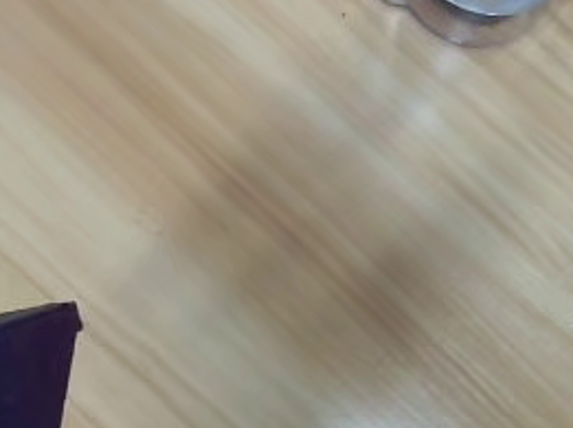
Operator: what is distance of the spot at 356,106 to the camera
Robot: Approx. 28.8 centimeters
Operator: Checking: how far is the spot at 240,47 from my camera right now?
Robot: Approx. 29.5 centimeters
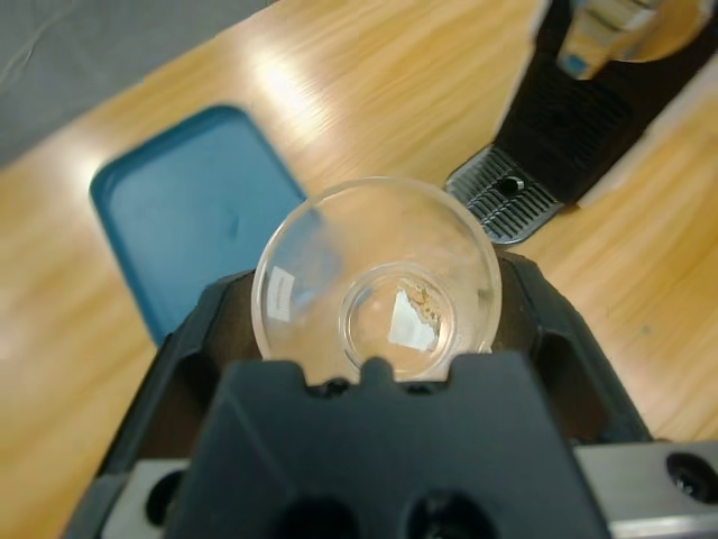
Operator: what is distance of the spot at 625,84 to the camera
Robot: Approx. 18.3 centimeters
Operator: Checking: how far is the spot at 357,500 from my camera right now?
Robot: Approx. 4.1 centimeters
